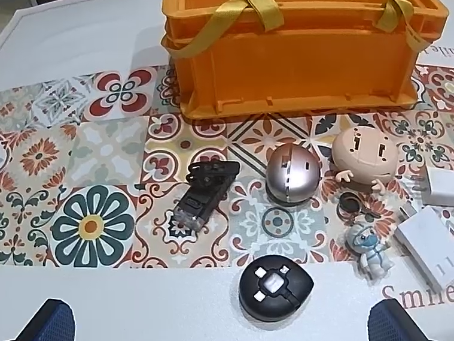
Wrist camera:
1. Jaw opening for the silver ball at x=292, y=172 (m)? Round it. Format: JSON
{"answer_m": 0.05}
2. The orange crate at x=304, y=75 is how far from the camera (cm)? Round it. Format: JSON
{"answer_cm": 38}
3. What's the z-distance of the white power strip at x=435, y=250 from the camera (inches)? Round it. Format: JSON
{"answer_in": 12}
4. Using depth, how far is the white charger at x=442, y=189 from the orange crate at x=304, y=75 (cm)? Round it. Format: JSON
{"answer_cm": 19}
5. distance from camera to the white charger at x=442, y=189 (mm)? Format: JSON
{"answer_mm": 325}
